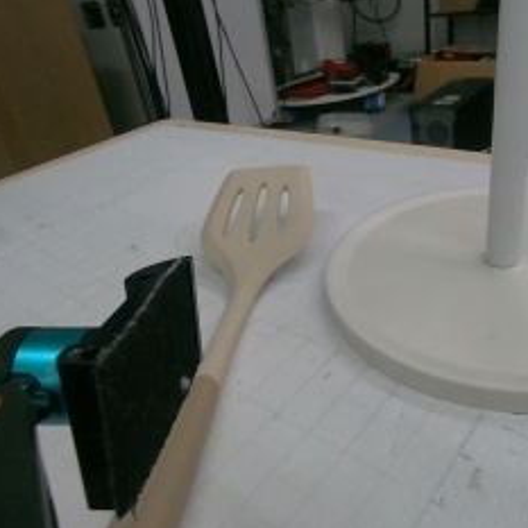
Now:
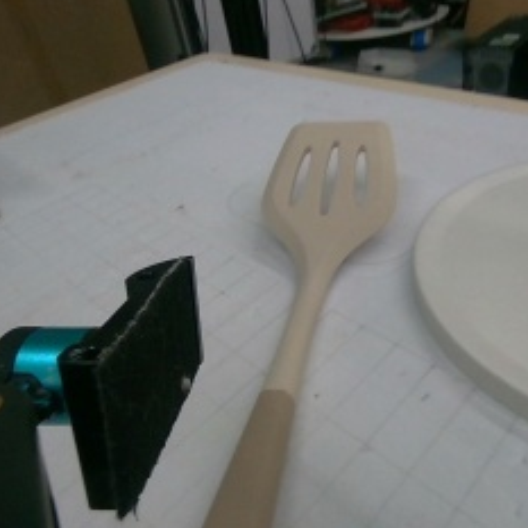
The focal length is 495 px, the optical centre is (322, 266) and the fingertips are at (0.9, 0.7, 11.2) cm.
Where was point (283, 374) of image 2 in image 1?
[212, 367]
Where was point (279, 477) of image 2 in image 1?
[202, 440]
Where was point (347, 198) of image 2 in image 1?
[272, 227]
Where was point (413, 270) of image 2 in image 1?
[325, 282]
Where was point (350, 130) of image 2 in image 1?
[275, 173]
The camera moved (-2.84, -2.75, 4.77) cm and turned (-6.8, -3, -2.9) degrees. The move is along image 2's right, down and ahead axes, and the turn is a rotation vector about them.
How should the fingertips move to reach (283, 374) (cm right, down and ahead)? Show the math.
Same point in image 1: (212, 367)
Lens distortion: small
Without the rotation = (212, 367) rotated by (6.8, 3, 2.9) degrees = (237, 301)
Disparity in y = 301 - 374 = -73 px
Pixels from centre = 301 - 266 = 35 px
Depth = (focal length × move down - pixels from centre × move ahead) / disparity = (495 × (-2.75) - 35 × 4.77) / (-73) = (-1361.25 - 166.95) / (-73) = -1528.2 / (-73) = 20.9 cm
Right of the camera = (x - centre x) × depth / focal length = (283 - 322) × 20.9 / 495 = -1.6 cm
Down from the camera = (y - centre y) × depth / focal length = (374 - 266) × 20.9 / 495 = 4.6 cm
From the fingertips = (right, down, depth) - fingertips = (-1.6, 4.6, 20.9) - (0.9, 0.7, 11.2) = (-2.5, 3.9, 9.7) cm
Between the fingers? no
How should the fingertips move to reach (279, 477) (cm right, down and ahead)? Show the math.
Same point in image 1: (202, 440)
Lens distortion: small
Without the rotation = (202, 440) rotated by (6.8, 3, 2.9) degrees = (226, 370)
Disparity in y = 370 - 477 = -107 px
Pixels from centre = 370 - 266 = 104 px
Depth = (focal length × move down - pixels from centre × move ahead) / disparity = (495 × (-2.75) - 104 × 4.77) / (-107) = (-1361.25 - 496.08) / (-107) = -1857.33 / (-107) = 17.4 cm
Right of the camera = (x - centre x) × depth / focal length = (279 - 322) × 17.4 / 495 = -1.5 cm
Down from the camera = (y - centre y) × depth / focal length = (477 - 266) × 17.4 / 495 = 7.4 cm
From the fingertips = (right, down, depth) - fingertips = (-1.5, 7.4, 17.4) - (0.9, 0.7, 11.2) = (-2.4, 6.7, 6.2) cm
Between the fingers? no
